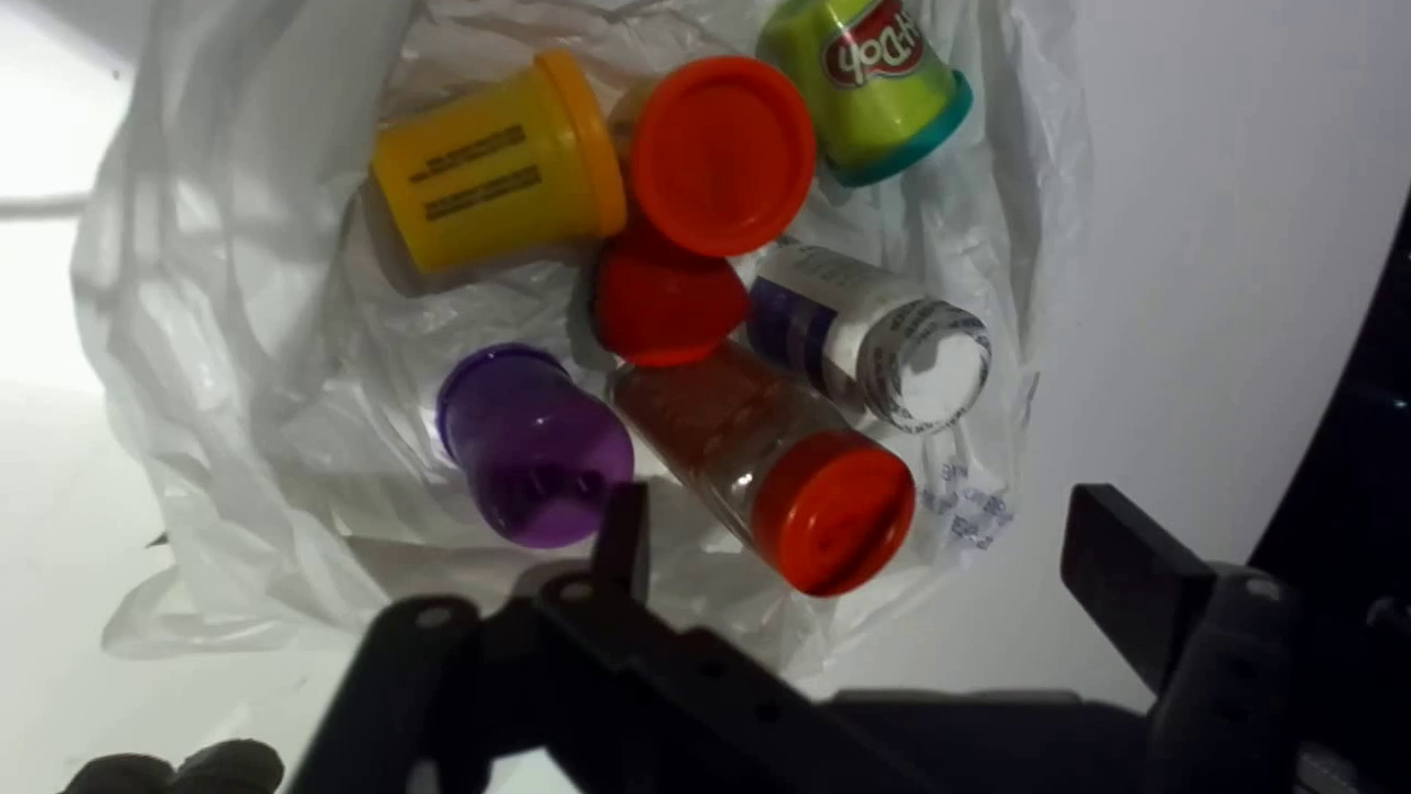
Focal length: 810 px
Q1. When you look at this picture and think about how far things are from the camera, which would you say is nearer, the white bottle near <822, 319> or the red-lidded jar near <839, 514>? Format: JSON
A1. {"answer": "red-lidded jar"}

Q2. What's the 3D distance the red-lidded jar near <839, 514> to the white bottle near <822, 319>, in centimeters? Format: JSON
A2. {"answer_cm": 7.2}

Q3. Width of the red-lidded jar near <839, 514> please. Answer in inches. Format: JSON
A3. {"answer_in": 1.7}

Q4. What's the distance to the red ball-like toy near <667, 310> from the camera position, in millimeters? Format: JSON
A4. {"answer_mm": 231}

